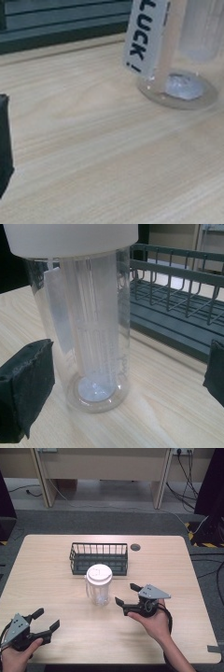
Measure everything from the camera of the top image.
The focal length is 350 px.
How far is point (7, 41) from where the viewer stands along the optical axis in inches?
12.55

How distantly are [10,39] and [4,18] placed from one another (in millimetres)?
25

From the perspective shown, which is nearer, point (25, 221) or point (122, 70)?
point (25, 221)

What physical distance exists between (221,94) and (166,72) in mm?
68

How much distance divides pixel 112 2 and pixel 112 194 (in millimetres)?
266

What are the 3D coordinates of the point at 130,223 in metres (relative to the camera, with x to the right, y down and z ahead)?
(0.010, 0.058, 0.189)

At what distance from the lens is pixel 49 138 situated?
0.24 metres

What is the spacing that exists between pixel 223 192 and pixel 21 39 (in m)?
0.22

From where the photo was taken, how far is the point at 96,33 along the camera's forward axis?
37.1 centimetres

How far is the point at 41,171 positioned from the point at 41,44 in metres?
0.17

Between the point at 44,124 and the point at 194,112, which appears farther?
the point at 194,112

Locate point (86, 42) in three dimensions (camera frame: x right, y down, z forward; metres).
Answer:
(-0.026, -0.072, 0.363)

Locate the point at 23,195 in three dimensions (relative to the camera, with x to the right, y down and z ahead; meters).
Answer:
(-0.049, 0.046, 0.196)

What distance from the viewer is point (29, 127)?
0.798 feet

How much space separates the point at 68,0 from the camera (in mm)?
388

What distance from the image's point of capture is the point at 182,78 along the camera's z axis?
271mm

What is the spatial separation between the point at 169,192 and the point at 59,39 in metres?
0.20

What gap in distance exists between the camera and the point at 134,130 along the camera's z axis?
9.94 inches

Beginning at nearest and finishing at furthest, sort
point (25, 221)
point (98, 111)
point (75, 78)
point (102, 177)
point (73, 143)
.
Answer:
point (25, 221) → point (102, 177) → point (73, 143) → point (98, 111) → point (75, 78)

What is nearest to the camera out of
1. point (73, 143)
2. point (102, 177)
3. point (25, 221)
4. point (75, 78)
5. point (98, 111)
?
point (25, 221)

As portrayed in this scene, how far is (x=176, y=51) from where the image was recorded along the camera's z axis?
267 millimetres

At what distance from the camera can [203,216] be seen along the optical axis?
19.7 centimetres

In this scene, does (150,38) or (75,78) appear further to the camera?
(75,78)
